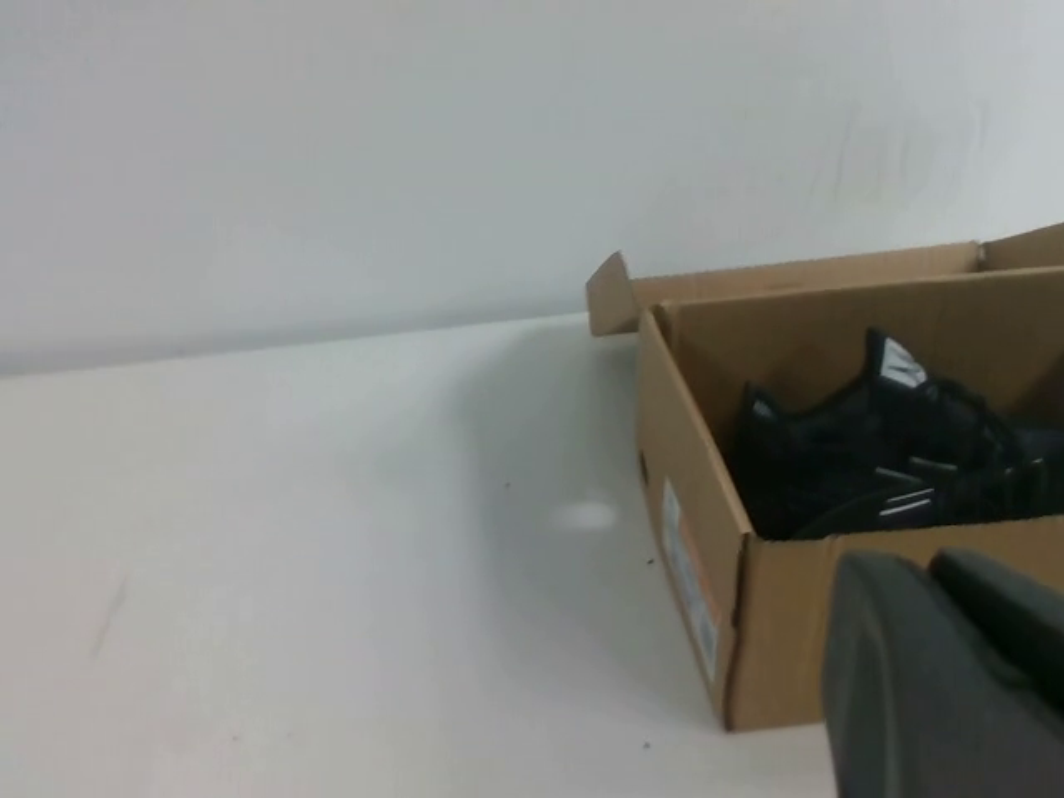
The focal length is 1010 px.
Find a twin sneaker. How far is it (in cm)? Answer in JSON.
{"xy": [903, 449], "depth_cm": 56.7}
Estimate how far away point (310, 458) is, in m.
0.71
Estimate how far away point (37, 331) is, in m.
0.80
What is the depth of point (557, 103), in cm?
76.4
